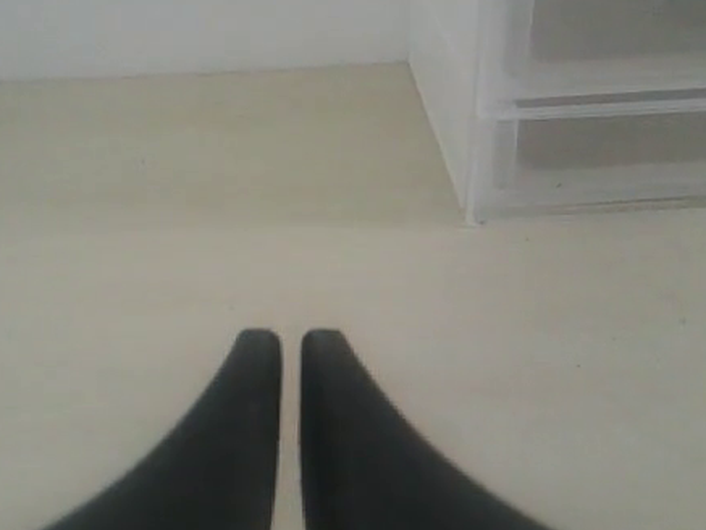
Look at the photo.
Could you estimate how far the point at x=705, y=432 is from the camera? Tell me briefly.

Somewhere near 35.2 centimeters.

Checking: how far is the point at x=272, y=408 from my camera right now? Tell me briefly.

The depth is 9.6 centimeters.

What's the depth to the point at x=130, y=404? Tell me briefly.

Somewhere near 36.7 centimeters.

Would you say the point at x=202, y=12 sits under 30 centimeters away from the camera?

No

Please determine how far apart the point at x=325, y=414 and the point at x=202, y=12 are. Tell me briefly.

Straight line: 58.0 centimeters.

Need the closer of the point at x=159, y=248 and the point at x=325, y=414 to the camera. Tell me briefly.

The point at x=325, y=414 is the nearer one.

